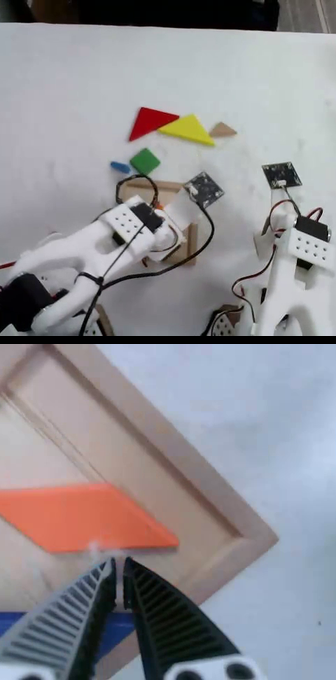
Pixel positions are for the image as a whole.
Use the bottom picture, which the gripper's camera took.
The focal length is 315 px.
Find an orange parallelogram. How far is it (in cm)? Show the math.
Position in the image: (78, 517)
Edge pixels: (76, 484), (79, 551)
Apparent span = √((79 − 76)² + (551 − 484)²) = 67 px
True span ≈ 2.8 cm
Depth = focal length × true span ÷ apparent span = 315 × 2.8 ÷ 67 = 13.2 cm
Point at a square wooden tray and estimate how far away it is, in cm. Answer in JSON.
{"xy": [189, 478], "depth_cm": 12.3}
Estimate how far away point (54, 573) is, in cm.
13.3
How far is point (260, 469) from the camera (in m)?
0.121
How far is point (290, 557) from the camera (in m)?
0.129
